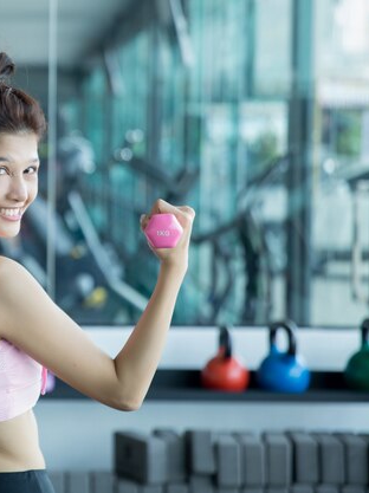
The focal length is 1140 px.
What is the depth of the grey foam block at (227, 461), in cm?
328.7
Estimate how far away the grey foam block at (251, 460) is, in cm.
329.3
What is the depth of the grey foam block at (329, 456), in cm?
330.7
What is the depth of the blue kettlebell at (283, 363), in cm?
349.4
